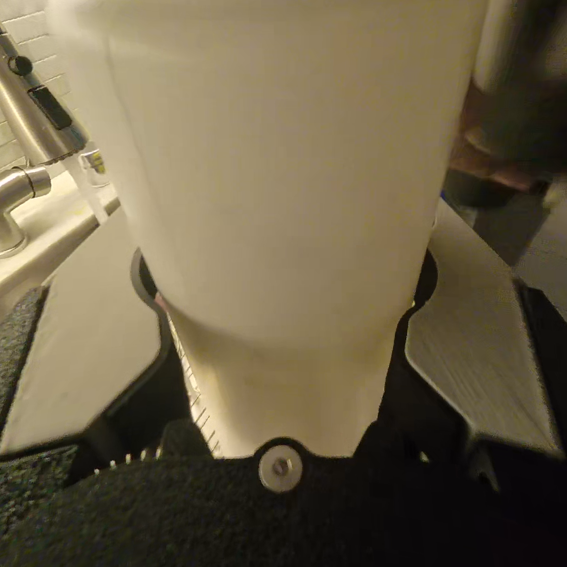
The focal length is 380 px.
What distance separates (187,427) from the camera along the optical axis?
0.065 meters

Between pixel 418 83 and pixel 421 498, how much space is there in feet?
0.174

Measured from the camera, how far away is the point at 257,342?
0.083 meters

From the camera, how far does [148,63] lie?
40 mm

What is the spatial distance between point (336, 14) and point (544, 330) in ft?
0.242

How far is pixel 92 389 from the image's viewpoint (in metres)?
0.070

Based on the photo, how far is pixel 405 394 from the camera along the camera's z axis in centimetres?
7.7

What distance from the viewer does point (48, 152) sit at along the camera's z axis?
0.267 meters

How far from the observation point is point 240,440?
0.424 ft

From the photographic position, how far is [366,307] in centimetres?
7.8

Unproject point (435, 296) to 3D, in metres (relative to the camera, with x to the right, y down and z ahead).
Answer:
(0.034, 0.002, 0.086)

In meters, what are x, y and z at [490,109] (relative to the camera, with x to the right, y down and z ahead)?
(0.036, -0.030, 0.061)

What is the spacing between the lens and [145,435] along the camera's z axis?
0.075 metres

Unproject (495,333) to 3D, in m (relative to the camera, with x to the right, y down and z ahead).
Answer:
(0.043, 0.009, 0.078)
